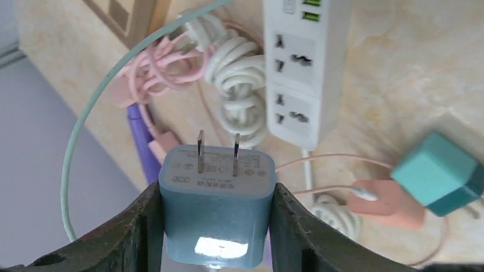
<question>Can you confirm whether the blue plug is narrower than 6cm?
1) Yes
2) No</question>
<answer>1)</answer>
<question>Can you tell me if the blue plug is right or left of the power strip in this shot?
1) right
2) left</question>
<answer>2)</answer>
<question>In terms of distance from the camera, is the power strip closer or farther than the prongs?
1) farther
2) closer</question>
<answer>1)</answer>
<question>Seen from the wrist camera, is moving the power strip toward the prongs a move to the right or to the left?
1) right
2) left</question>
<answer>2)</answer>
